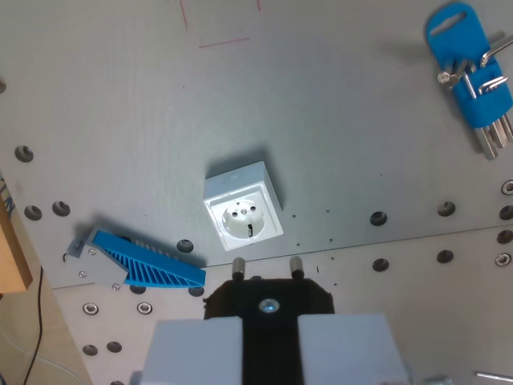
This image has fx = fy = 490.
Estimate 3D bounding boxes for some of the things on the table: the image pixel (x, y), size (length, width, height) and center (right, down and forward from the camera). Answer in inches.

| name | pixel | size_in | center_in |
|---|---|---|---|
| white power socket | [242, 204] | [2.5, 2.4, 2.0] | [-0.4, 0.4, 18.8] |
| blue gray plastic bracket | [107, 258] | [5.4, 1.6, 1.6] | [-4.9, 3.0, 20.3] |

